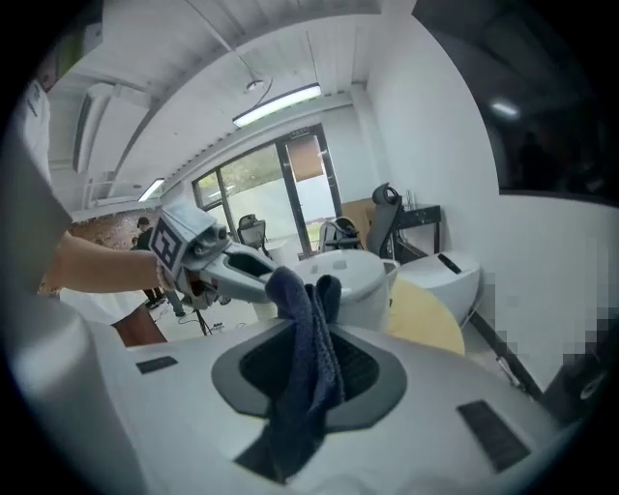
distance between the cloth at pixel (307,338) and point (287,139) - 3.1 metres
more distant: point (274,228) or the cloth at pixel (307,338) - Point (274,228)
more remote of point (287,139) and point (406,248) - Point (287,139)
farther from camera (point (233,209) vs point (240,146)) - Point (233,209)
